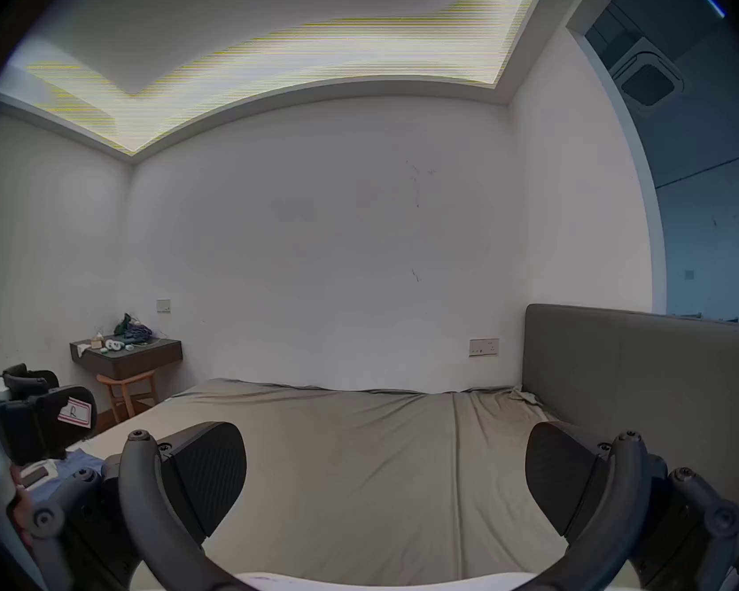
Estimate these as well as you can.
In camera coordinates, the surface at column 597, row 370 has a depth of 63cm.
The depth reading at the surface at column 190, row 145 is 146cm.
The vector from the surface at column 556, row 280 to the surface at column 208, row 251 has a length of 203cm.
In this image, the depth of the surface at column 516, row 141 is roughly 125cm.
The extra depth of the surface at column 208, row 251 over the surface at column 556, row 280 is 41cm.
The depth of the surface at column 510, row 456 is 64cm.
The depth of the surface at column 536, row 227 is 118cm.
